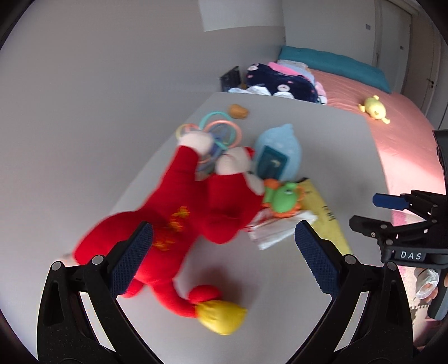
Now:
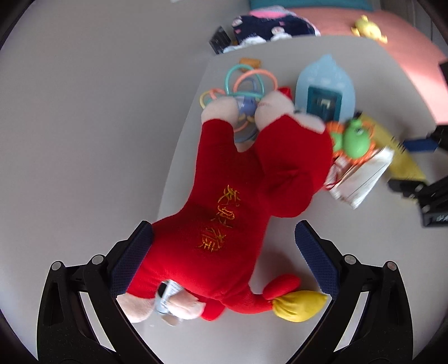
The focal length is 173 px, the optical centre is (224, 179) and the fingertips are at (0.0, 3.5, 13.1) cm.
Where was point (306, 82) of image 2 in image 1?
[264, 142]
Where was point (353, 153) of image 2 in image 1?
[277, 207]
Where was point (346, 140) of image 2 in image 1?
[275, 196]
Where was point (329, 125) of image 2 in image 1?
[267, 181]
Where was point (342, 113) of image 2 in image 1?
[283, 173]
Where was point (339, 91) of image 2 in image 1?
[287, 156]
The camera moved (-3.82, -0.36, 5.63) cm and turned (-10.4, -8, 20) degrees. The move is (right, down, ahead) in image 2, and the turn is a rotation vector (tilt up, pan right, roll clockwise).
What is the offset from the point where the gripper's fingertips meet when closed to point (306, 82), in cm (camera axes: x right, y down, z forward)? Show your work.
Same point in image 1: (264, 142)
Lens distortion: too large to triangulate
Estimated depth ≈ 17.2 cm
Right of the camera ≈ 10.1 cm
Down from the camera ≈ -11.9 cm
From the fingertips = (right, down, depth) - fingertips = (10.1, -11.9, 17.2) - (0.0, 3.5, 13.1) = (10.1, -15.4, 4.1) cm
Would closing now pinch that exact spot? no
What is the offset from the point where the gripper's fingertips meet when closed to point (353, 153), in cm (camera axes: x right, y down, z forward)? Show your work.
Same point in image 1: (277, 207)
Lens distortion: too large to triangulate
Estimated depth ≈ 14.1 cm
Right of the camera ≈ 13.3 cm
Down from the camera ≈ -2.7 cm
From the fingertips = (right, down, depth) - fingertips = (13.3, -2.7, 14.1) - (0.0, 3.5, 13.1) = (13.3, -6.2, 1.0) cm
Would closing now pinch that exact spot? no
